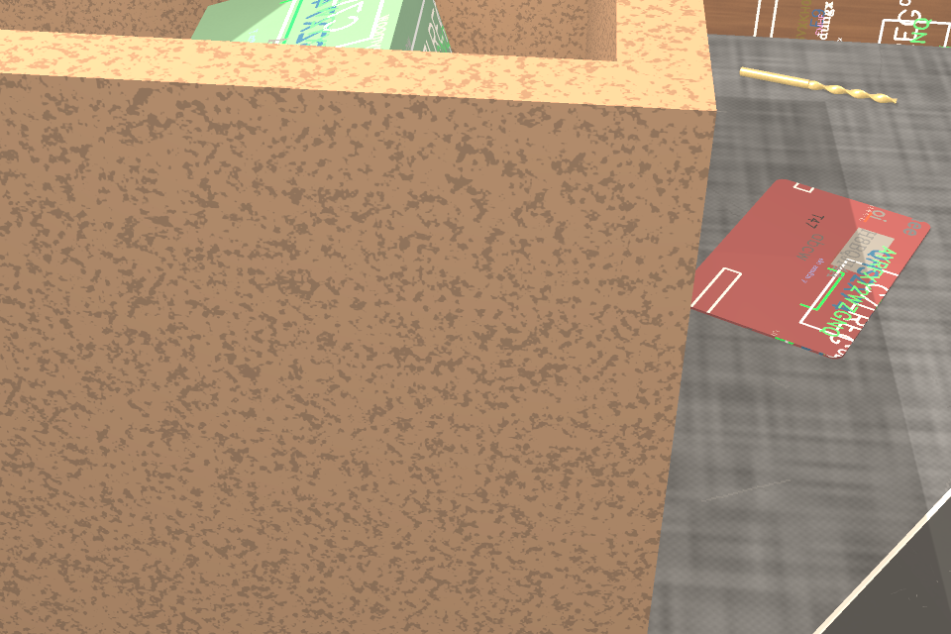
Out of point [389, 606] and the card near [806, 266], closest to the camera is point [389, 606].
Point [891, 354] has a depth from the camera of 423 mm.
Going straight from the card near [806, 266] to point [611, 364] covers 264 mm.
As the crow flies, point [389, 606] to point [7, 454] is 66 mm.
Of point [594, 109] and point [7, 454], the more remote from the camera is point [7, 454].
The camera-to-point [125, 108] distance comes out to 188 mm.
